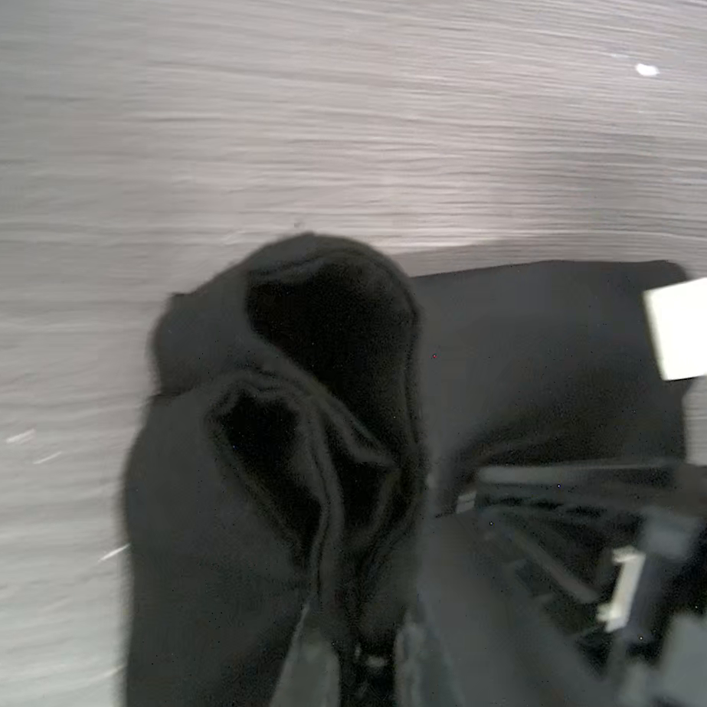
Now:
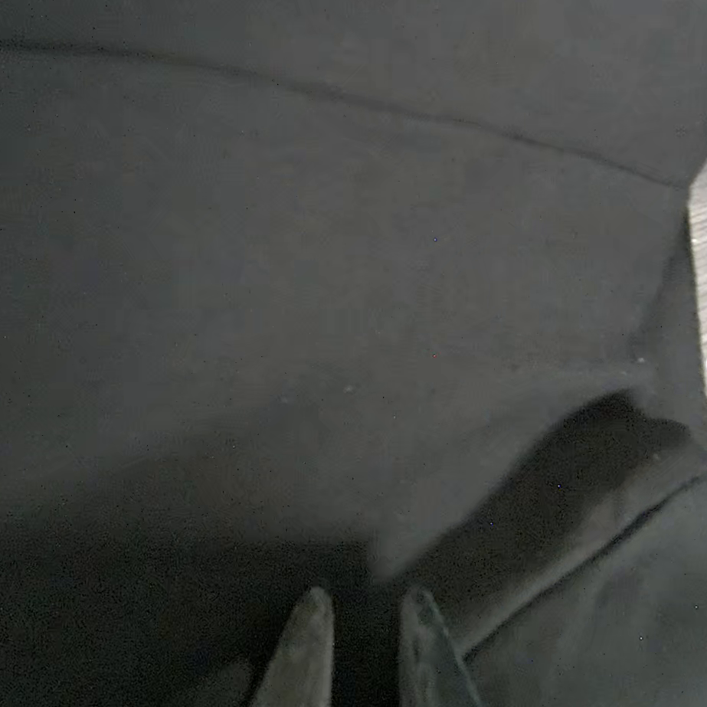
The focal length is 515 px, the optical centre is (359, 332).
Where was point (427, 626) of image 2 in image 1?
moved
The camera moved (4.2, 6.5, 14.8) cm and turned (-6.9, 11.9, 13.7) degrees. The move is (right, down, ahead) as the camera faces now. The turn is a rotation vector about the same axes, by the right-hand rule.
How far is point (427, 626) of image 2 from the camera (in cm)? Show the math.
Same point in image 1: it moved, so can't triangulate
Estimated depth ≈ 8.1 cm
